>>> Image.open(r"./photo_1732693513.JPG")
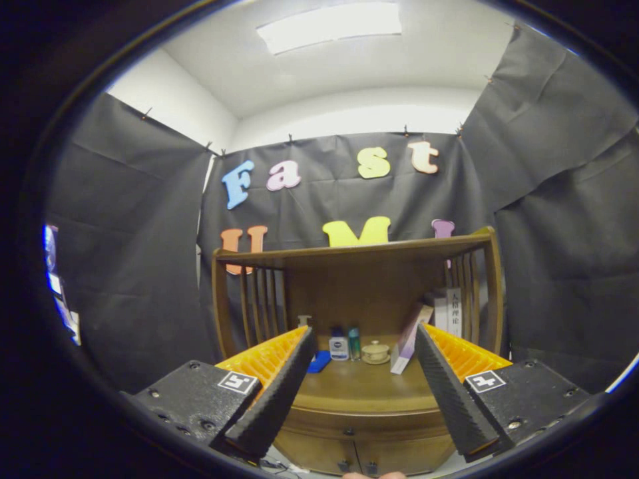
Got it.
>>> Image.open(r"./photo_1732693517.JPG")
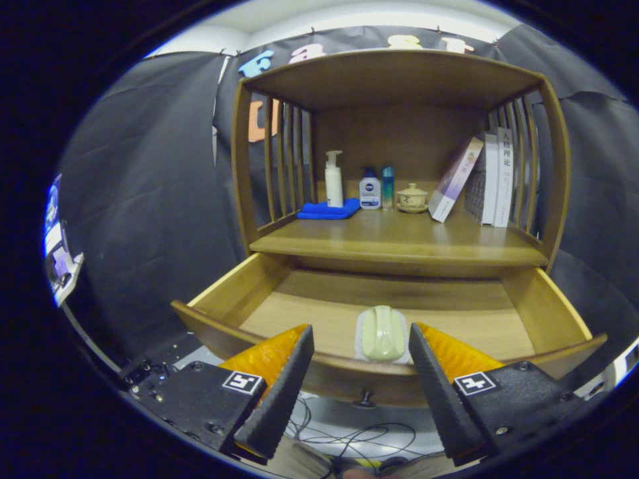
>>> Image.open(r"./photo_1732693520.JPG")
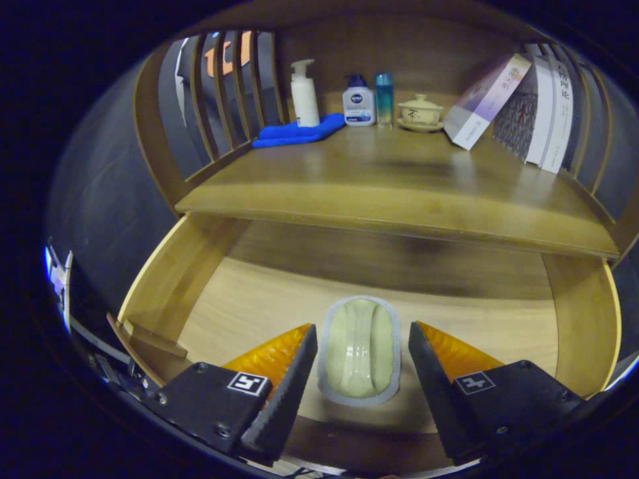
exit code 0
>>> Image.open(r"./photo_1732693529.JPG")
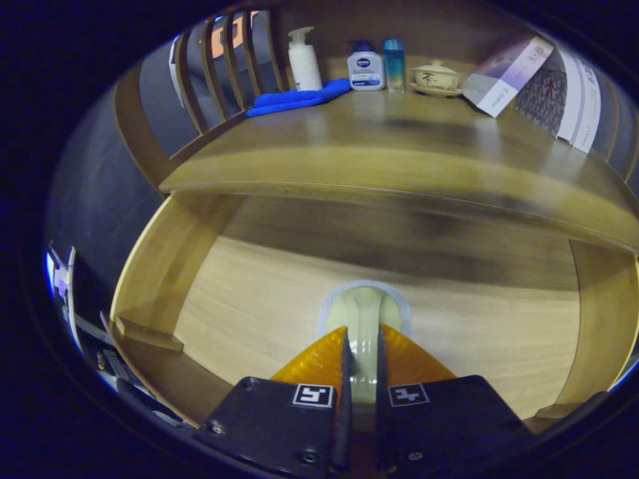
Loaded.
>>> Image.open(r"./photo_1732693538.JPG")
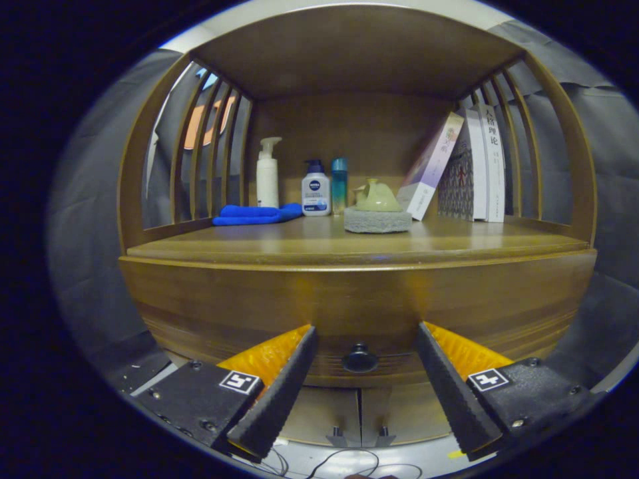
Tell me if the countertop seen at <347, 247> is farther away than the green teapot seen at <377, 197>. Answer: no
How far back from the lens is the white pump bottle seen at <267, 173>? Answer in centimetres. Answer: I'd say 41.6 centimeters.
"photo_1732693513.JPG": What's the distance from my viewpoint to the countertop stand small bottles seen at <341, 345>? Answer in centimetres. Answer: I'd say 60.6 centimeters.
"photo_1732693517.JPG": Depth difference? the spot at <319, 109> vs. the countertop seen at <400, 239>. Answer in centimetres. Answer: 18.8 centimeters farther.
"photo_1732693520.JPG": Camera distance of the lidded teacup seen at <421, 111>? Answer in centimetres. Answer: It's roughly 26.6 centimeters from the lens.
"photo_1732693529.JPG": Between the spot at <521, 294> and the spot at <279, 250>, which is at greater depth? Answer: The spot at <279, 250> sits farther back.
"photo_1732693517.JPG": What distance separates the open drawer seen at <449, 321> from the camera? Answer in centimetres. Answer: 27.1 centimeters.
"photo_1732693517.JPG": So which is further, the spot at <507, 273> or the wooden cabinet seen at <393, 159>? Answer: Farther: the wooden cabinet seen at <393, 159>
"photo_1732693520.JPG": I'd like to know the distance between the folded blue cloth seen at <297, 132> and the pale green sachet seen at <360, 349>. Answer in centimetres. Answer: About 36.0 centimeters, straight-line.
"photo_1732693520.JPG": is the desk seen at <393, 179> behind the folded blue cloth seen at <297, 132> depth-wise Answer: no
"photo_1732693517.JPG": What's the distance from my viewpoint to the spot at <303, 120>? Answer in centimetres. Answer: Approximately 56.8 centimeters.
